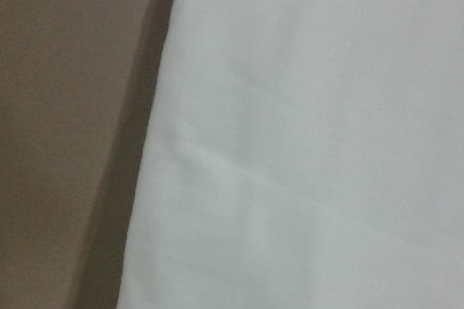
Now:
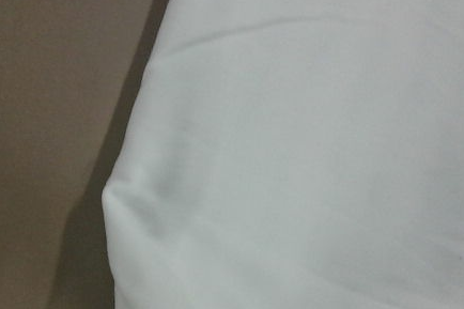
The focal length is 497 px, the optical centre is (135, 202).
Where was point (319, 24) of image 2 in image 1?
out of view
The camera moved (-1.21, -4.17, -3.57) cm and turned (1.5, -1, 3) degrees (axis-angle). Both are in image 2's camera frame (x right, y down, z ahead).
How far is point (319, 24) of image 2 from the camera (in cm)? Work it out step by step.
Same point in image 1: out of view, so can't triangulate
Depth ≈ 19.6 cm
